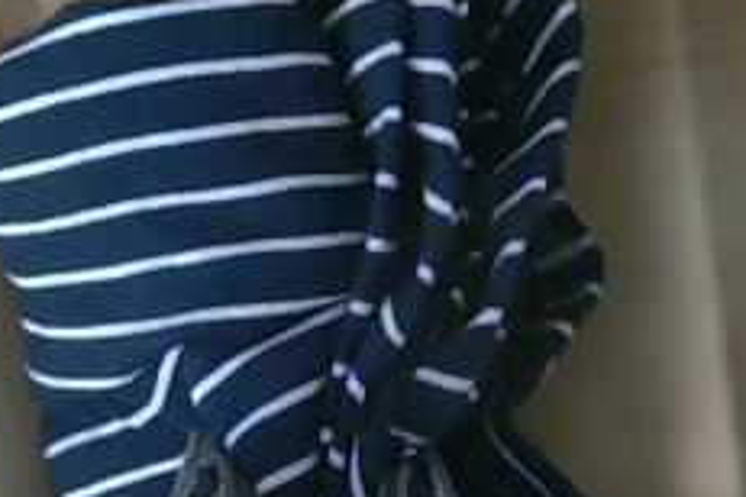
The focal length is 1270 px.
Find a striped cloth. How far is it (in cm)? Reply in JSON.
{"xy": [282, 221], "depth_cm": 12.9}
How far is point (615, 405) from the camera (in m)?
0.159
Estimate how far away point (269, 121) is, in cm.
12.9
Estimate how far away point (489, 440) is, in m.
0.137
